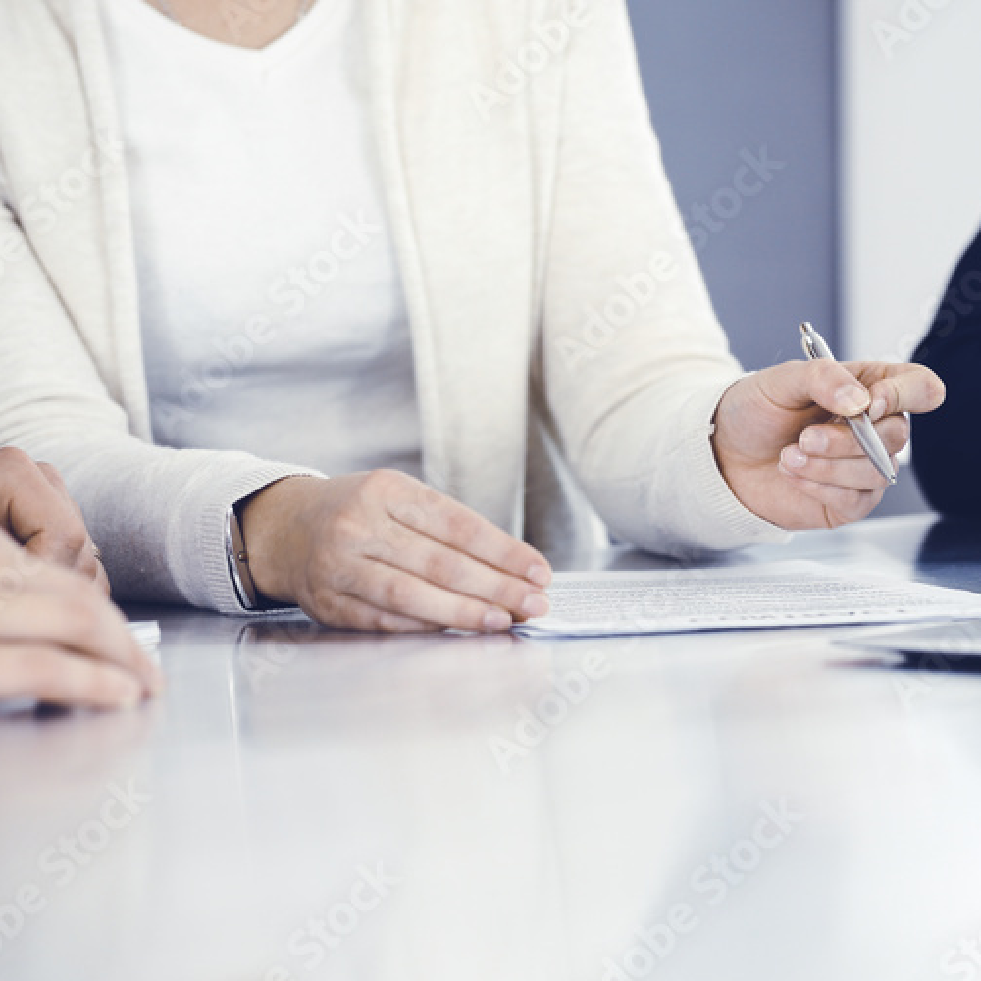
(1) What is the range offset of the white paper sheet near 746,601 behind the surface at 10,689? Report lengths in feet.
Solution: 0.9 ft.
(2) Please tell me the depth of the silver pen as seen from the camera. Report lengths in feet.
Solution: 4.5 ft.
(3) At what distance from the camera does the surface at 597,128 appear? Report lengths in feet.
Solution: 6.0 ft.
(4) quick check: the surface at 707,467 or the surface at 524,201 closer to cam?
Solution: The surface at 707,467.
